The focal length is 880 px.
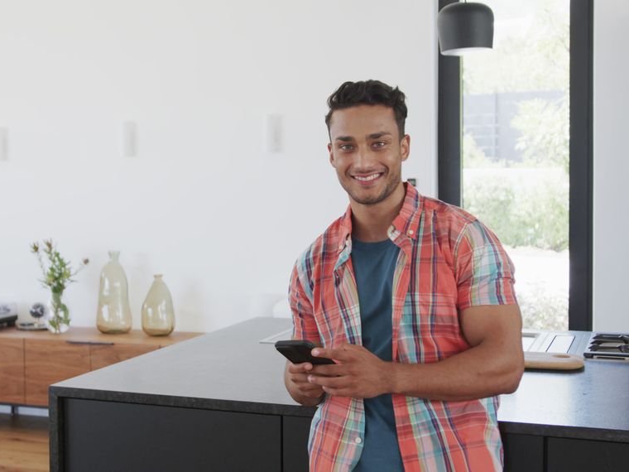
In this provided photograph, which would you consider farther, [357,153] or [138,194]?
[138,194]

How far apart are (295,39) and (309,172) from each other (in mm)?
728

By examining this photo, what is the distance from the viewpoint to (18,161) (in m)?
5.30

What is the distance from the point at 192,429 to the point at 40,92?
368cm

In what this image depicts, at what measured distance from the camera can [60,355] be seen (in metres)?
4.76

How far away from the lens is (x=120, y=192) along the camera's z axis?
5112 millimetres

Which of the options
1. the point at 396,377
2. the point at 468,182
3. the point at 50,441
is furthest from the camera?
the point at 468,182

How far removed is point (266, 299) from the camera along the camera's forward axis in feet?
15.9

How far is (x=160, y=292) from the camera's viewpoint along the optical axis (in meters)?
4.83

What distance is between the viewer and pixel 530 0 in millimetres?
4567

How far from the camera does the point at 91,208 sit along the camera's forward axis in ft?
17.0

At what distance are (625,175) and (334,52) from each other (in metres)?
1.60

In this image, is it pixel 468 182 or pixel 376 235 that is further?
pixel 468 182

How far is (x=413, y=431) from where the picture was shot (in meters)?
1.67

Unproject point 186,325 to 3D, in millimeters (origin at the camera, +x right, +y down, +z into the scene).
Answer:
(-739, 515, 5066)

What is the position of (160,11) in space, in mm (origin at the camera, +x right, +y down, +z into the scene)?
(-881, -1283, 4992)

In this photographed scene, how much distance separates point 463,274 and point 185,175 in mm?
3502

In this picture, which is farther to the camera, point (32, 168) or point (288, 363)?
point (32, 168)

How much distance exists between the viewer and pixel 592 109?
4.45m

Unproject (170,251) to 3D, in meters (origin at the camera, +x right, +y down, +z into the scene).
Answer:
(-0.83, 0.09, 5.05)

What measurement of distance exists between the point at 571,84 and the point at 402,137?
3.00 metres

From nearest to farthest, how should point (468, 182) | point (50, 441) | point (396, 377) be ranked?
point (396, 377) < point (50, 441) < point (468, 182)

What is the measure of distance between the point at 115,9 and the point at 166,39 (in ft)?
1.25
